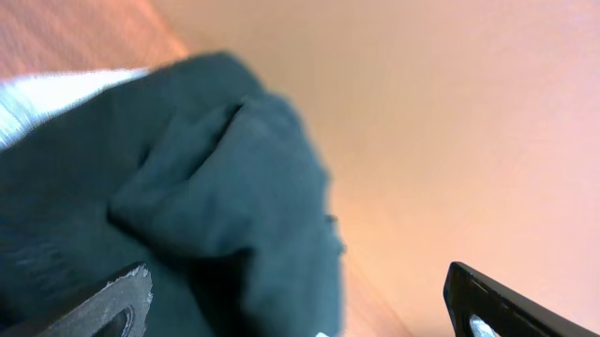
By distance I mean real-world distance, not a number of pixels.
line length pixel (444, 321) to pixel (487, 307): 844 mm.
distance camera to pixel (444, 321): 769 mm.
distance between pixel (585, 84) and pixel (584, 162): 121 mm.
more remote of pixel (564, 221) and pixel (585, 84): Pixel (564, 221).
lens-to-pixel (491, 114) distance: 330 mm.
pixel (487, 307) depth value: 74 mm.
pixel (375, 99) observed depth: 334 mm.
distance from camera to pixel (584, 162): 364 mm.
